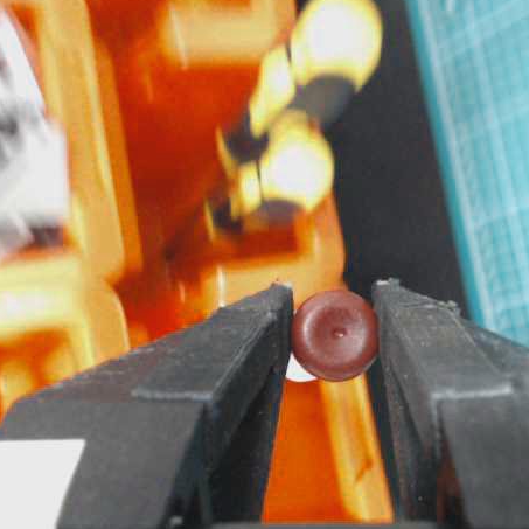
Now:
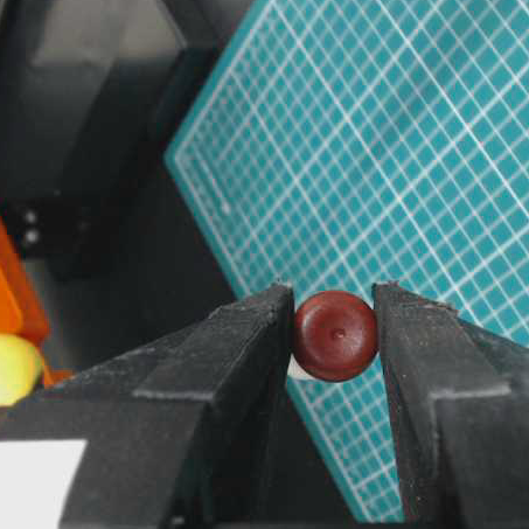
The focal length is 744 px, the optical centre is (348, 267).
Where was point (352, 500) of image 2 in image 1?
[481, 318]
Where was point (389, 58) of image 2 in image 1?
out of view
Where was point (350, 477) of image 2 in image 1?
[489, 297]
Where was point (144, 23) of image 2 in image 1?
out of view
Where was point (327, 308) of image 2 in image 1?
moved
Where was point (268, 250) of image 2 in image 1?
[483, 66]
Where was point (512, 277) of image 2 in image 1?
out of view
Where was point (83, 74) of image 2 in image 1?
out of view
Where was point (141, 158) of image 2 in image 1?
out of view
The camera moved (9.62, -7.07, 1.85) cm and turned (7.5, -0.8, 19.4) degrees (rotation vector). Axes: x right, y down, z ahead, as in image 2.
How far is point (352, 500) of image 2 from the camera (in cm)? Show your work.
Match in image 1: (481, 318)
Lens distortion: small
Corrected for the turn = (481, 318) rotated by (-7.5, 0.8, -19.4) degrees = (520, 366)
Parallax in x = 520 − 352 = 168 px
Pixels from centre = 520 − 348 = 172 px
Depth = (focal length × move right − pixels from centre × move ahead) ÷ parallax = (744 × 9.62 − 172 × 1.85) ÷ 168 = (7157.28 − 318.2) ÷ 168 = 6839.08 ÷ 168 = 40.7 cm
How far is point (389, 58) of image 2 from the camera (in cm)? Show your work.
Match in image 1: out of view, so can't triangulate
Depth ≈ 34.1 cm
